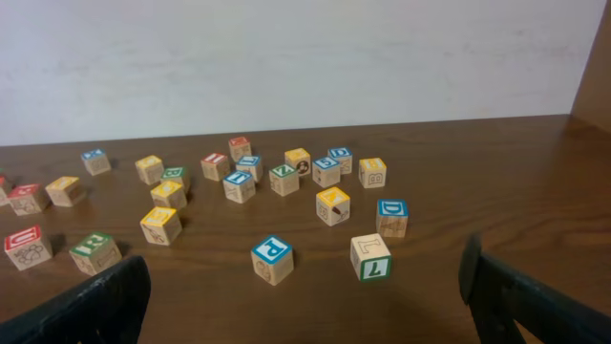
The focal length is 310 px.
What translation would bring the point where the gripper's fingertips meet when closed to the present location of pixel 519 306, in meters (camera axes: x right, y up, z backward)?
(0.050, 0.004, 0.024)

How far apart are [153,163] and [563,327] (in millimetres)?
485

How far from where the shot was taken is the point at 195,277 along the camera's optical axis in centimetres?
31.2

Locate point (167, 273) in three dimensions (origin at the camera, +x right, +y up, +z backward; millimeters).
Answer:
(-139, -106, -317)

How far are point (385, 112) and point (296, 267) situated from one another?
401 millimetres

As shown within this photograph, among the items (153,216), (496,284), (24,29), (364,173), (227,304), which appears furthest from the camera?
(24,29)

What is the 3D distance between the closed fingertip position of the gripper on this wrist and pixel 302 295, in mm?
209

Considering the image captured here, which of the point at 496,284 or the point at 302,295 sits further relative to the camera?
the point at 302,295

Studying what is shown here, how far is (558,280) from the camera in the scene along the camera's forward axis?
290 millimetres

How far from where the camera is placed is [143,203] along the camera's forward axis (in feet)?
1.397

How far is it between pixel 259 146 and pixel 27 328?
50.9 centimetres

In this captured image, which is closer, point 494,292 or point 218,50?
point 494,292

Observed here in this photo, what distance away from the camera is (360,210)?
391mm

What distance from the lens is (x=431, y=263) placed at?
0.313 meters

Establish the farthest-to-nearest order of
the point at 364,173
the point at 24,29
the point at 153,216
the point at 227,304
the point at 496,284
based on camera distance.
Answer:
the point at 24,29 → the point at 364,173 → the point at 153,216 → the point at 227,304 → the point at 496,284

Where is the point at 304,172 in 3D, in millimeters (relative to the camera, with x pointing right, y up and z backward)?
(2, -3, -467)

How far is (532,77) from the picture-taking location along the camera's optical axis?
0.586 meters

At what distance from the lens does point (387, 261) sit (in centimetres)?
28.9

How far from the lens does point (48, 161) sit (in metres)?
0.553

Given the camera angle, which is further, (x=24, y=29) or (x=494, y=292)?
(x=24, y=29)

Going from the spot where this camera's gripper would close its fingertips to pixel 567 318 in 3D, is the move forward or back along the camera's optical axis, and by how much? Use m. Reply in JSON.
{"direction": "back", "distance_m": 0.036}

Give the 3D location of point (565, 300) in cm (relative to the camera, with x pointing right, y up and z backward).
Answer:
(5.4, -2.7, -6.3)

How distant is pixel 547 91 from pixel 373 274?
57.2cm

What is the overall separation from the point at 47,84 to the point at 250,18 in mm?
397

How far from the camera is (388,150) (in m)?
0.529

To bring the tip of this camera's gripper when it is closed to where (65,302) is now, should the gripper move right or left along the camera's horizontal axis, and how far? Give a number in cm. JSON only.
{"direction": "left", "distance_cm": 5.1}

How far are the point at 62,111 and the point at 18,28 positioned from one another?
0.146m
